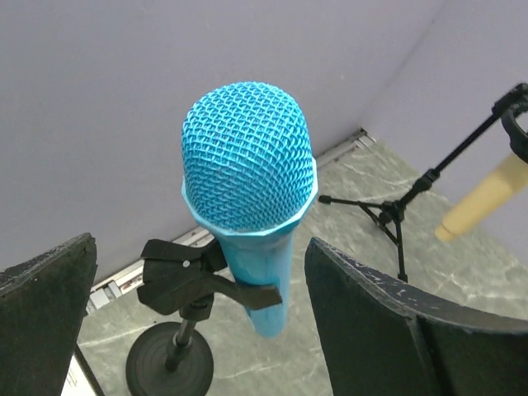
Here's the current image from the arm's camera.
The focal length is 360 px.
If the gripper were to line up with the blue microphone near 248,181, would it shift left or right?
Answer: The answer is right.
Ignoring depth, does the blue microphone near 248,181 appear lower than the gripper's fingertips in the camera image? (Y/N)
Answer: N.
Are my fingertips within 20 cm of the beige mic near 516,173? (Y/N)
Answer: N
